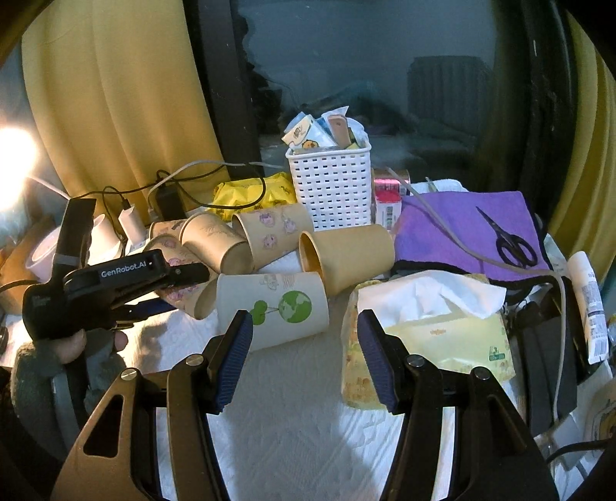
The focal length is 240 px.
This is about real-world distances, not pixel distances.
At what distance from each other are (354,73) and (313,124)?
247mm

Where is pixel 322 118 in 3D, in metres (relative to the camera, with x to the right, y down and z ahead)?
(0.022, -0.170, 0.268)

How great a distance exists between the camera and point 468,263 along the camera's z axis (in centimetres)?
20.2

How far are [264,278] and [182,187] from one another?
0.250 meters

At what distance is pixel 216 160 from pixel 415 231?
30.2cm

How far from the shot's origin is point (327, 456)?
0.122 metres

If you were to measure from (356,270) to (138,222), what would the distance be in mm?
352

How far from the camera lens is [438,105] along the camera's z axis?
464 millimetres

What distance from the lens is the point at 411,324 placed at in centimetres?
13.4

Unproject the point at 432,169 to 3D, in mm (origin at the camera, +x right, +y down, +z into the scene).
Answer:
(364, -236, 577)

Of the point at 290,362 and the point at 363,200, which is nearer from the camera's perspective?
the point at 290,362

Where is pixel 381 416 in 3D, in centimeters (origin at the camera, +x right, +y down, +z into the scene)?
(5.6, 12.1, 13.8)

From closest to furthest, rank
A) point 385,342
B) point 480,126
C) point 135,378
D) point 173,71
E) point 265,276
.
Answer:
point 135,378
point 385,342
point 265,276
point 173,71
point 480,126

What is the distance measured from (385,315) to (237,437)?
14.7cm

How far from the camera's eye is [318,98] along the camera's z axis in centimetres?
38.5

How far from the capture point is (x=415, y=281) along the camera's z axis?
139 mm

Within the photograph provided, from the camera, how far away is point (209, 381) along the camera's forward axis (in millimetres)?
68

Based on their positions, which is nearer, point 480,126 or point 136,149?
point 136,149

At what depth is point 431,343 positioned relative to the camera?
0.123m

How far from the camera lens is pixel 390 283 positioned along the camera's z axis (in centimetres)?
14.7

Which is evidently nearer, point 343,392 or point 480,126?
point 343,392

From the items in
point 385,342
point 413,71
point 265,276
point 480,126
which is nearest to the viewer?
point 385,342

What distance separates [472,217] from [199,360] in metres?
0.310
